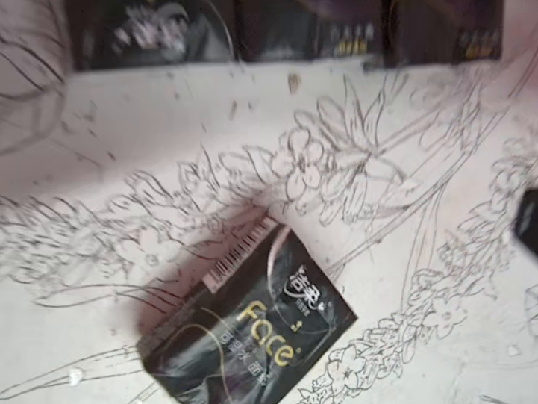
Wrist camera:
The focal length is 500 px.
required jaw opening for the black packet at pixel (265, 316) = 6.1 centimeters
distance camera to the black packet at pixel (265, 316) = 16.4 centimeters
